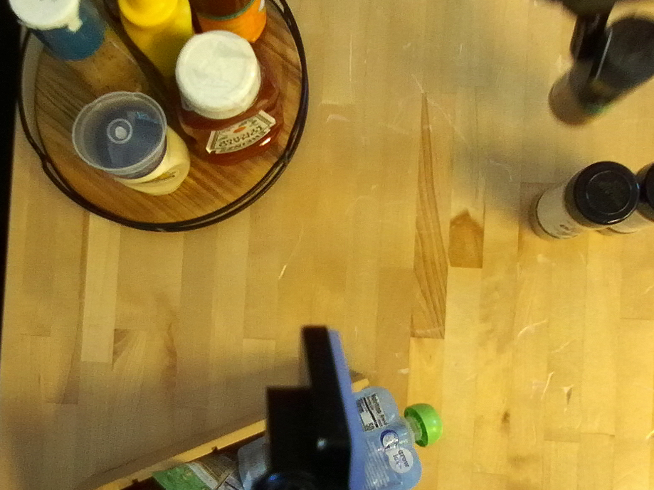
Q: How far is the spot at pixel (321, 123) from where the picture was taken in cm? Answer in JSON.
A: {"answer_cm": 65.5}
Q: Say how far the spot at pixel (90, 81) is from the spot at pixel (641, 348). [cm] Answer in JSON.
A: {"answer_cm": 48.3}
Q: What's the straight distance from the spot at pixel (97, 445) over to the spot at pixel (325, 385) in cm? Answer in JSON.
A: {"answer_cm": 55.6}
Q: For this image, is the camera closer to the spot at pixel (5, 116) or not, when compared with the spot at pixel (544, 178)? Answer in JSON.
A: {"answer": false}
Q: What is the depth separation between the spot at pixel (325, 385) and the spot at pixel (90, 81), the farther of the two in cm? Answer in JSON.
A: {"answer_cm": 38.0}
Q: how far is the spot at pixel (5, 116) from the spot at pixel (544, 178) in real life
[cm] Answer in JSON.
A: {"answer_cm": 64.2}
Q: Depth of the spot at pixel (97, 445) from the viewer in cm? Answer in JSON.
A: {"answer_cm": 62.0}
